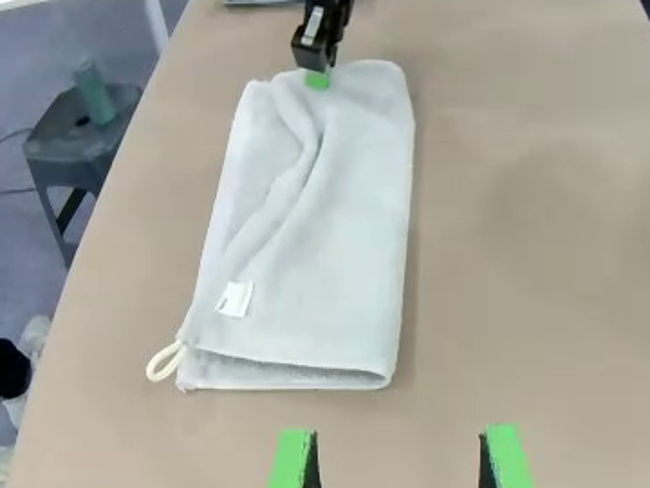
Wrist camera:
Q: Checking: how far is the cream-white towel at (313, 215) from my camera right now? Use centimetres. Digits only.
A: 57.2
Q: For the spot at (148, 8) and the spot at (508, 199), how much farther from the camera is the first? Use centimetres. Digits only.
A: 72.7
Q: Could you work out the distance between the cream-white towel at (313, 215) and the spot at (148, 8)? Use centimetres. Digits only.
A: 92.9
